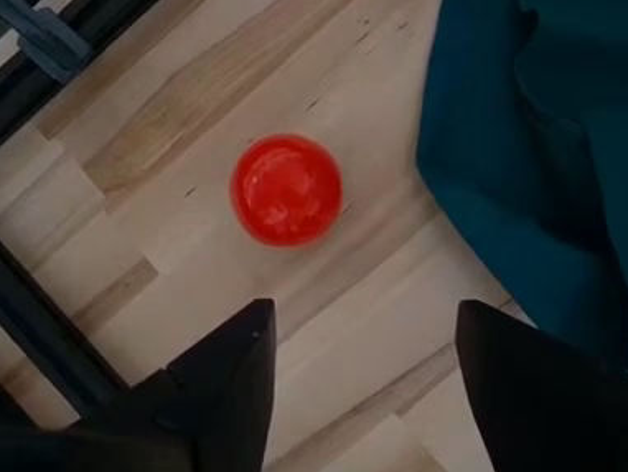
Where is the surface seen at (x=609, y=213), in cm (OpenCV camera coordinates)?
(12.9, -1.0, 23.1)

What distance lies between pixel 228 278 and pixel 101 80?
12.5 cm

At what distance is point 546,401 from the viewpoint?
2.85 inches

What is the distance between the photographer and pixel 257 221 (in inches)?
9.79

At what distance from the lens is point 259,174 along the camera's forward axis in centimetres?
24.7

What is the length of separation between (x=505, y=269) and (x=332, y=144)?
0.357ft

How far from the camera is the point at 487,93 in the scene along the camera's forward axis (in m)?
0.28

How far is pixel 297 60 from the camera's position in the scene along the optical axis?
0.922 feet

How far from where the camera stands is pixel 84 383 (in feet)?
0.90

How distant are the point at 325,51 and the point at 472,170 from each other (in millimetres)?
99

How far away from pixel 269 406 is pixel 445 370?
215mm

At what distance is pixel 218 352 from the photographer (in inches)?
3.12

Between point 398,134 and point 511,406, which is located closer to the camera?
point 511,406

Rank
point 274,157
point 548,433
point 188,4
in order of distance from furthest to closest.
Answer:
point 188,4
point 274,157
point 548,433

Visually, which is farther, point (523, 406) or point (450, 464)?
point (450, 464)

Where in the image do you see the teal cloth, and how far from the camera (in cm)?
(581, 149), 25.5 cm

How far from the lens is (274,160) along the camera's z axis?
0.25 meters

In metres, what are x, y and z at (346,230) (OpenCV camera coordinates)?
(0.018, -0.003, 0.287)
